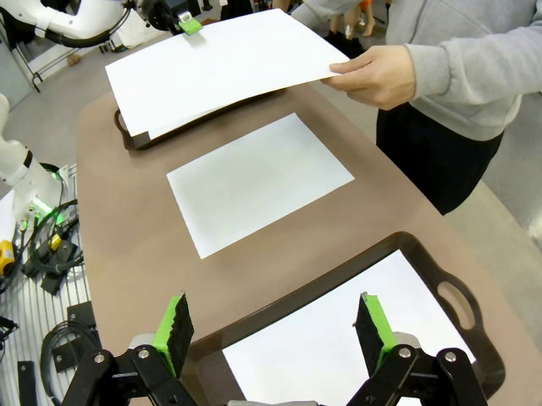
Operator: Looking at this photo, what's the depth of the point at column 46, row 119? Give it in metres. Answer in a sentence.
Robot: The camera depth at the point at column 46, row 119 is 2.529 m.
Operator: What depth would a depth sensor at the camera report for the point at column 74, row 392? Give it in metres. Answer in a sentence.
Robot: Measured from the camera, the point at column 74, row 392 is 0.065 m away.
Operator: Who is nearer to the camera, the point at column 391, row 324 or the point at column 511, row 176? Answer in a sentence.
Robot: Between the point at column 391, row 324 and the point at column 511, row 176, the one more in the foreground is the point at column 391, row 324.
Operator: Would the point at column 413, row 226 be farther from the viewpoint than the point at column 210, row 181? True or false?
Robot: False.
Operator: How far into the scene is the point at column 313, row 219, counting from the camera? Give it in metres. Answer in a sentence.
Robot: The distance from the camera to the point at column 313, row 219 comes out to 0.488 m.
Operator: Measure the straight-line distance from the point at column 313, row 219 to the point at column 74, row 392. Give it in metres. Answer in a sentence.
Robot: The Euclidean distance from the point at column 313, row 219 to the point at column 74, row 392 measures 0.444 m.
